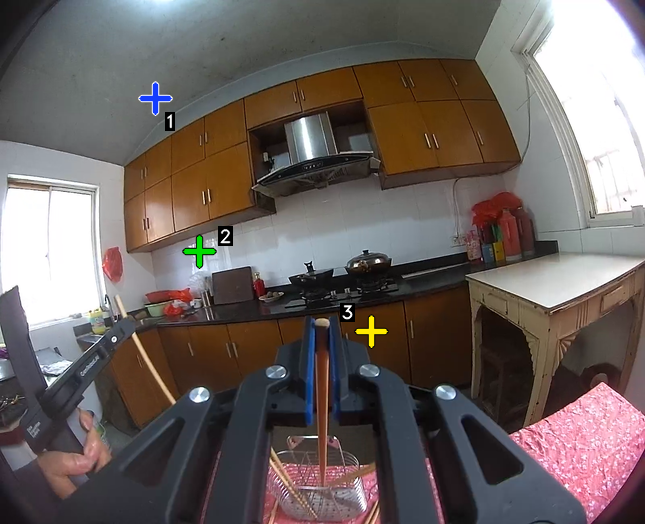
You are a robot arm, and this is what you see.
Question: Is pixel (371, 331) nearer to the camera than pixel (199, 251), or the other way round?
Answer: pixel (371, 331)

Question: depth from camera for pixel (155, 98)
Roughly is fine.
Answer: approximately 1.4 m

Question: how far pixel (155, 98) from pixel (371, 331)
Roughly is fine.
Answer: approximately 2.5 m

